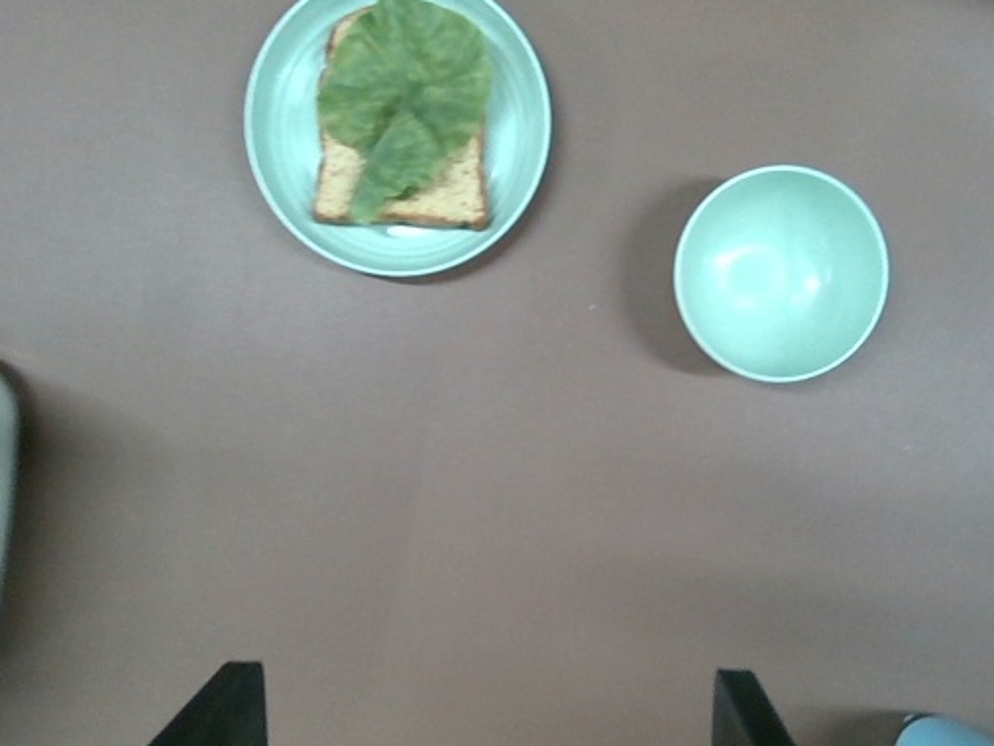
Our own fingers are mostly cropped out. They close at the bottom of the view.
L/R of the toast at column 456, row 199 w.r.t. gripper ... left
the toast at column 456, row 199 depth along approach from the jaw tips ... 35.6 centimetres
